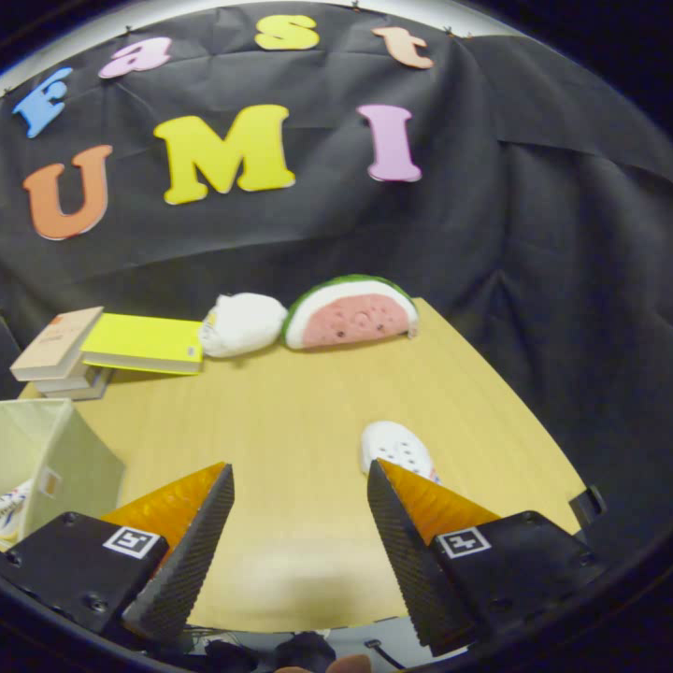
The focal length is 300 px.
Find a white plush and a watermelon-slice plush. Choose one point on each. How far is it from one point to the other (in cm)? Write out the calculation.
White plush: at (242, 322), depth ≈ 59.4 cm
Watermelon-slice plush: at (350, 313), depth ≈ 61.1 cm
Offset across the image ≈ 21.8 cm
Depth offset = 61.1 − 59.4 = 1.7 cm
Distance = √(offset across the image² + depth offset²) = √(21.8² + 1.7²) = 21.9 cm
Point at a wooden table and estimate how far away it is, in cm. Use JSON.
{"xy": [278, 411], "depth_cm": 49.6}
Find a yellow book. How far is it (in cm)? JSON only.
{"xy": [144, 344], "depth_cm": 56.1}
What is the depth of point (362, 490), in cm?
34.6
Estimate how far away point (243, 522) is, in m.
0.317
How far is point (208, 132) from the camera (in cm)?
56.8
